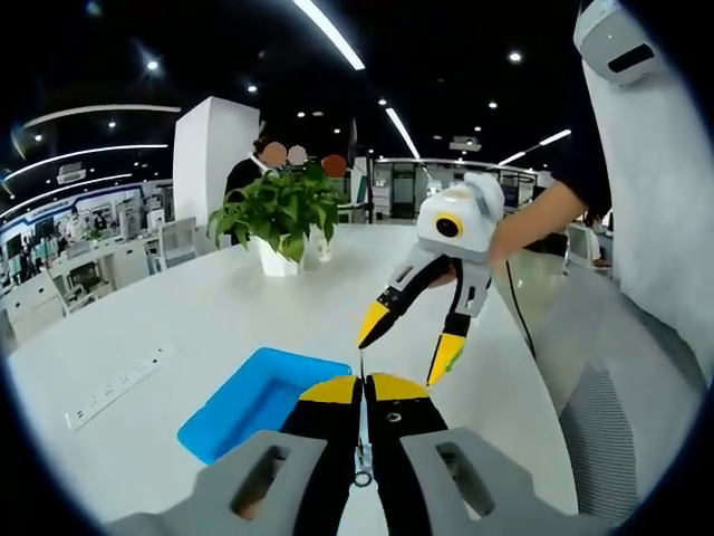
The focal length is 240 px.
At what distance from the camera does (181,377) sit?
24.4cm

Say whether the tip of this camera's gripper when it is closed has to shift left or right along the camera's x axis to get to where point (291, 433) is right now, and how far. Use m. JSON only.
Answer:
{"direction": "left", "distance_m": 0.025}

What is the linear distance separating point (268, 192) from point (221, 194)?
2779 millimetres

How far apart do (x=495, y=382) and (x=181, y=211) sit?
3860mm

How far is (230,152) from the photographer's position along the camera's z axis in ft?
8.625

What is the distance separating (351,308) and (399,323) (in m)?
0.111

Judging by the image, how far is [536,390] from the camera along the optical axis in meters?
0.221

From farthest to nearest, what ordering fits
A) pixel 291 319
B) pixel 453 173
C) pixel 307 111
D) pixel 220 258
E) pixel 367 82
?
pixel 453 173
pixel 307 111
pixel 367 82
pixel 220 258
pixel 291 319

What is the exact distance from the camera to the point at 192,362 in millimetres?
282

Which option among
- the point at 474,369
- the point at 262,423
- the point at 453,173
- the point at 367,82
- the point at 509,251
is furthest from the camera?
the point at 453,173

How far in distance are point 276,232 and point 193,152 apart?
10.215 feet

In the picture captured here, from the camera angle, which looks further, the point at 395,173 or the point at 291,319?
the point at 395,173

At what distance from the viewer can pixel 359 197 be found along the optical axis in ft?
6.488

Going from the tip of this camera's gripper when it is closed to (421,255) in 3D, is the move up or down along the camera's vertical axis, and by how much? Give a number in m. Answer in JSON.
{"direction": "up", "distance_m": 0.074}

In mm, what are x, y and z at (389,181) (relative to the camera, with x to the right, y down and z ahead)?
(706, -2170, 5530)

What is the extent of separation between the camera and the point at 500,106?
2808 mm

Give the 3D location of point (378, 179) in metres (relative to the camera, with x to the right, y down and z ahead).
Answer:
(0.433, -2.241, 5.573)

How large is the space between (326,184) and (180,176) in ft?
11.095

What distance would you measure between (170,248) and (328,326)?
7.910 feet

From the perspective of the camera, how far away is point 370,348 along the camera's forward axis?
1.158ft

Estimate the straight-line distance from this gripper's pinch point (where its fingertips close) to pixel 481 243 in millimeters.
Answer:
158

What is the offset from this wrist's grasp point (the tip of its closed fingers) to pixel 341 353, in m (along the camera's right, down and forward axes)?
(-0.033, 0.069, 0.225)

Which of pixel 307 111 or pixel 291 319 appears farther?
pixel 307 111

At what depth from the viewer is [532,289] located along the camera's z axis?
2.462 meters

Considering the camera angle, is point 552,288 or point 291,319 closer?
point 291,319

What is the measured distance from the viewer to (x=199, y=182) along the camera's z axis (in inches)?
94.87

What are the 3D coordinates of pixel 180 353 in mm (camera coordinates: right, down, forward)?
(-310, 144, 295)
